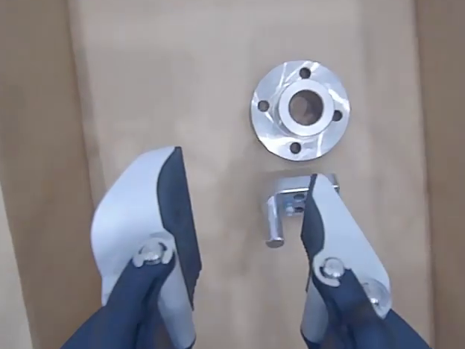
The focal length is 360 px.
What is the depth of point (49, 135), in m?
0.168
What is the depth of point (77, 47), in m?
0.191
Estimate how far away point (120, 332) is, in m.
0.075
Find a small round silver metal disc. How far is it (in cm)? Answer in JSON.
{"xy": [300, 102], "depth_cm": 20.0}
